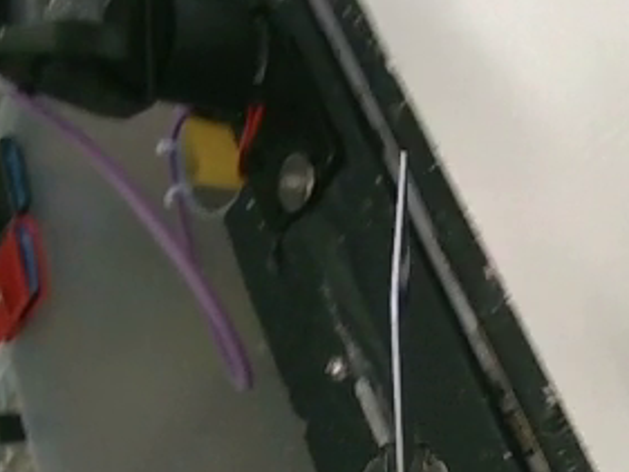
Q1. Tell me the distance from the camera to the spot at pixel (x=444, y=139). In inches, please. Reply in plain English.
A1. The estimated depth of the spot at pixel (x=444, y=139) from the camera is 15.5 inches.

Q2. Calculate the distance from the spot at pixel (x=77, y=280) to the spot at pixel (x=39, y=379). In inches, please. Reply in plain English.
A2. Straight-line distance, the spot at pixel (x=77, y=280) to the spot at pixel (x=39, y=379): 4.9 inches.

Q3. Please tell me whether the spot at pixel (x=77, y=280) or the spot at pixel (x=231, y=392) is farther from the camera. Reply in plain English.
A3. Of the spot at pixel (x=77, y=280) and the spot at pixel (x=231, y=392), the camera is farther from the spot at pixel (x=77, y=280).

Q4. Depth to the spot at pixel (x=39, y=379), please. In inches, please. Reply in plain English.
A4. In camera coordinates, the spot at pixel (x=39, y=379) has a depth of 31.5 inches.

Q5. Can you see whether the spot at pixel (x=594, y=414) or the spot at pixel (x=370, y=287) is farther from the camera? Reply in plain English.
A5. Comparing how far the spot at pixel (x=594, y=414) and the spot at pixel (x=370, y=287) are from the camera, the farther is the spot at pixel (x=370, y=287).

